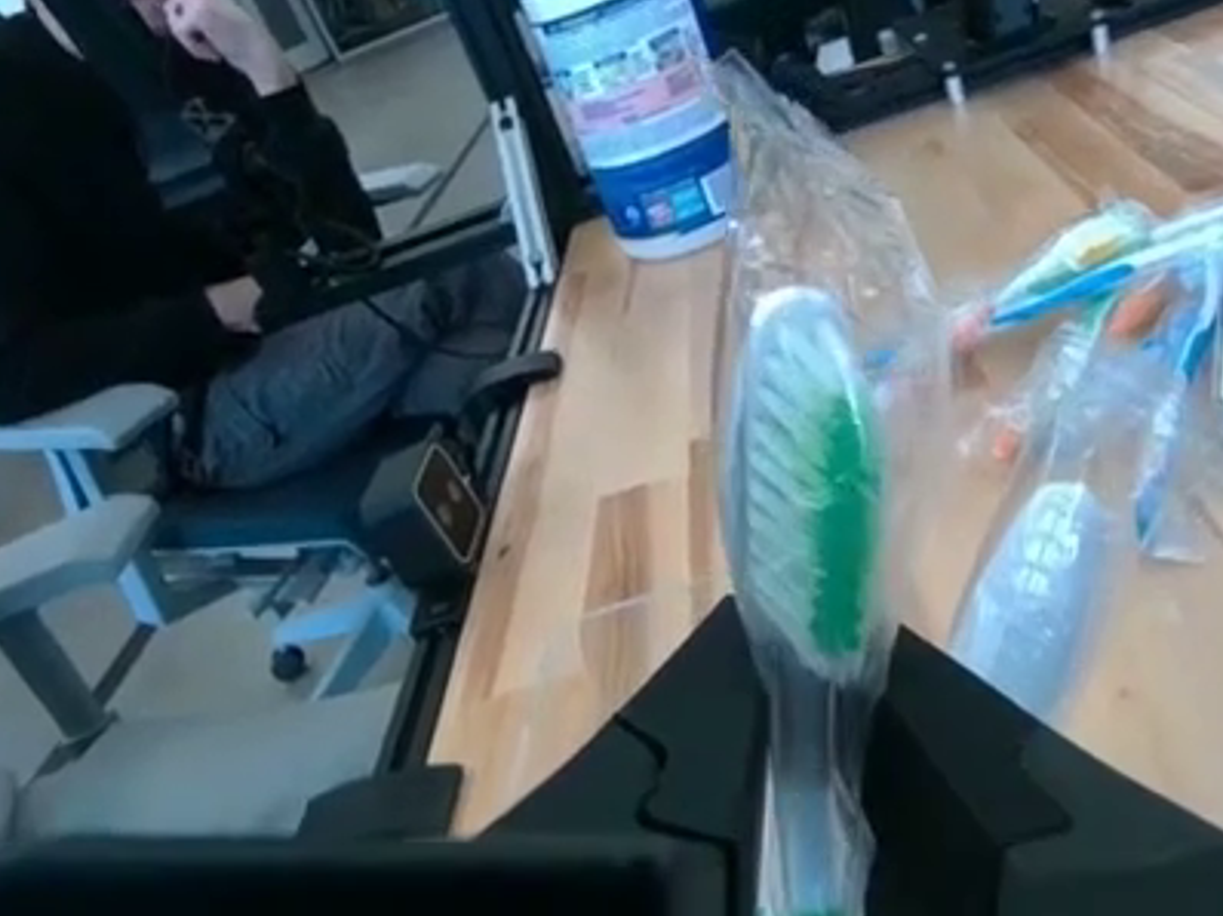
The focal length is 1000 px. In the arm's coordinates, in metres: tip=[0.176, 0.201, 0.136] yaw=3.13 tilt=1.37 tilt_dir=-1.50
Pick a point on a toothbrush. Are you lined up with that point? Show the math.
Toothbrush: pixel (778, 557)
Spot straight below the gripper: below the picture
Offset right in the picture ~ 0.003 m
Offset up in the picture ~ -0.011 m (measured parallel to the ground, though from here the point appears above the landing spot)
Picture right, in the arm's axes = (cos(yaw), sin(yaw)) = (cos(3.13), sin(3.13)) = (-1.000, 0.012)
Picture up, in the arm's axes = (-sin(yaw), cos(yaw)) = (-0.012, -1.000)
Move = offset right * picture right + offset up * picture up = 0.003 * (-1.000, 0.012) + (-0.011) * (-0.012, -1.000) = (-0.003, 0.011) m
New position = tip + move = (0.176, 0.201) + (-0.003, 0.011) = (0.173, 0.212) m
Distance to move = sqrt((-0.003)**2 + 0.011**2) = 0.011 m
Lined up (within 0.02 m)? 0.011 < 0.02, so yes
